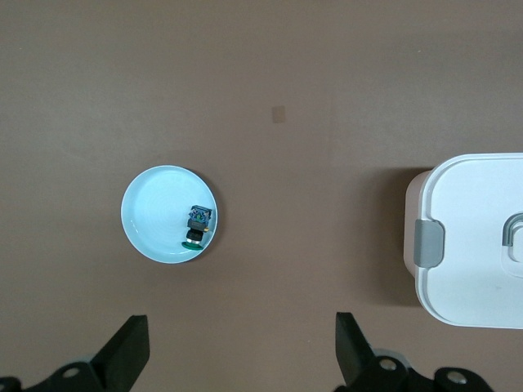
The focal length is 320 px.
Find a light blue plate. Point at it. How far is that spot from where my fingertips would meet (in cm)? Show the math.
Where the fingertips would meet: at (244, 319), depth ≈ 16.4 cm
Light blue plate: at (158, 200), depth ≈ 60.2 cm
Ahead = object depth - fingertip depth = 60.2 - 16.4 = 43.8 cm
Right of the fingertips ≈ -19.0 cm
Down from the fingertips ≈ -6.1 cm
Distance = sqrt(ahead^2 + right^2 + down^2) = sqrt(43.8^2 + (-19.0)^2 + (-6.1)^2) = 48.1 cm
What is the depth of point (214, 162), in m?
0.589
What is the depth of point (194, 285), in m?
0.616
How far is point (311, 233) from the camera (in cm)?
58.8
